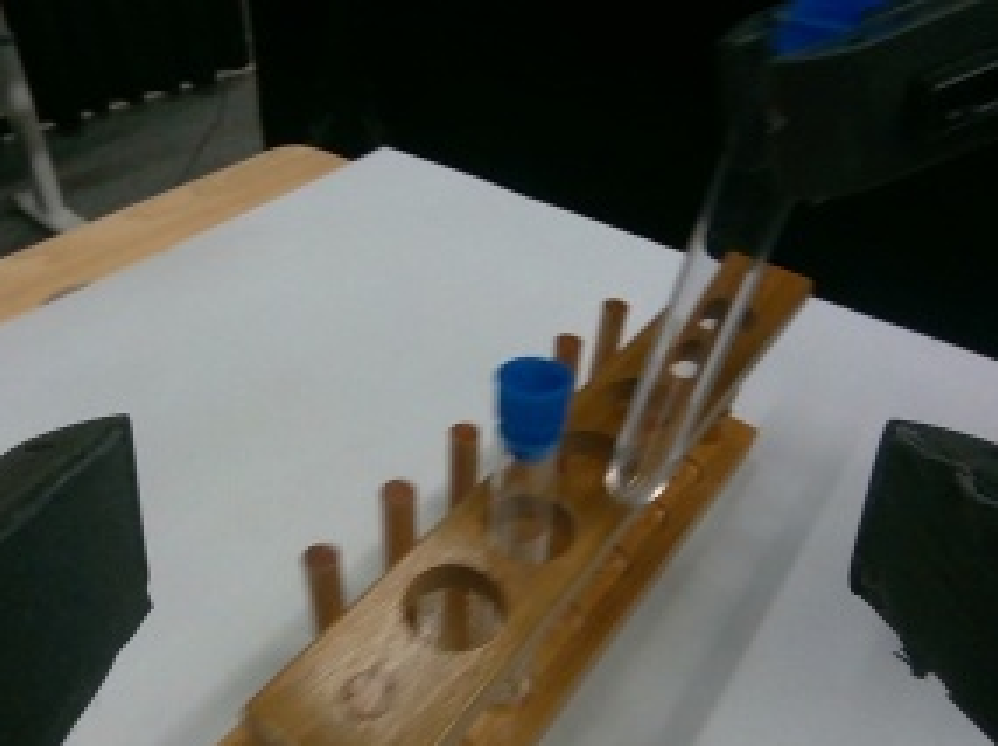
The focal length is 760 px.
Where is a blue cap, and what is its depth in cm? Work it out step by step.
Pixel: (534, 376)
Edge pixels: (535, 358), (535, 457)
Size in pixels = 457 - 358 = 99 px
Real size ≈ 2.1 cm
Distance = focal length × real size / size in pixels = 760 × 2.1 / 99 = 16.1 cm
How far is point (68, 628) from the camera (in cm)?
7.2
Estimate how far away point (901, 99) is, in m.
0.12
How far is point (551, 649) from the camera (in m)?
0.24
